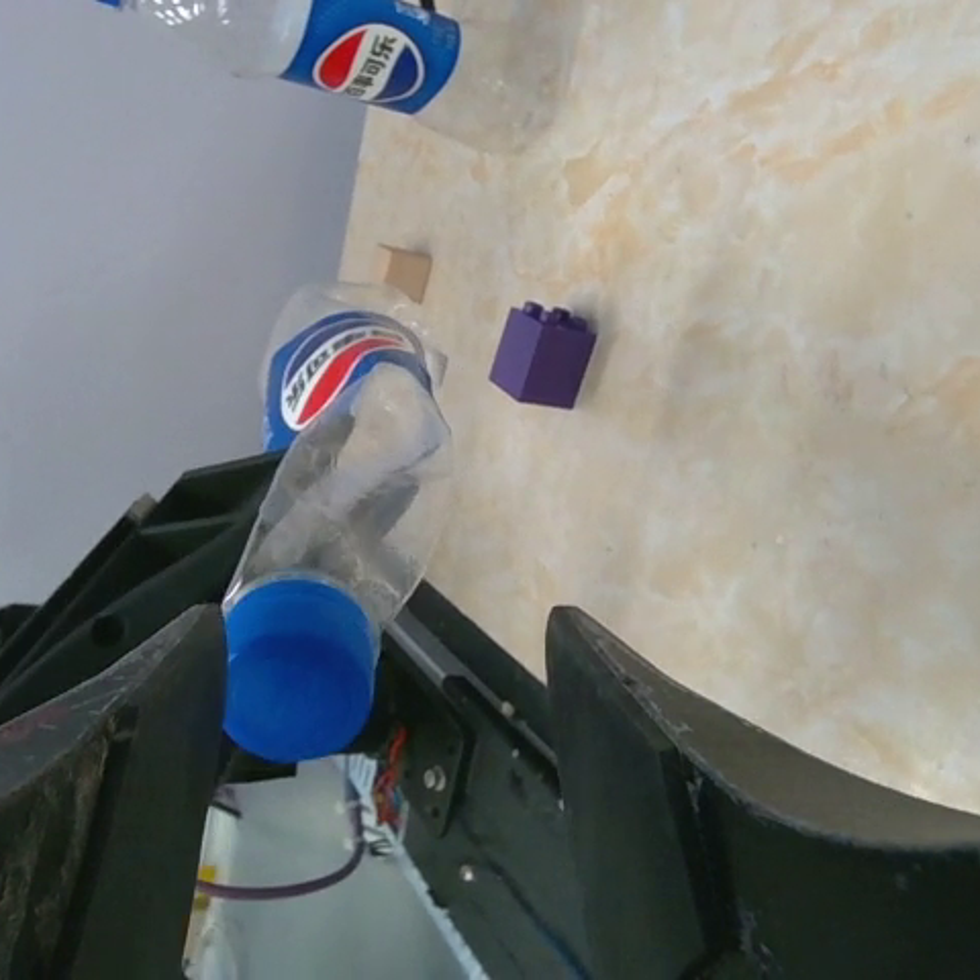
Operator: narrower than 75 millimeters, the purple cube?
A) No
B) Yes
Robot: B
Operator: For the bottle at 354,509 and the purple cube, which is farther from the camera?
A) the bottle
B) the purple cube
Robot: B
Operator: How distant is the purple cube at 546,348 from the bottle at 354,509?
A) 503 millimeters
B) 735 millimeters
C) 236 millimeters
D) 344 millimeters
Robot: C
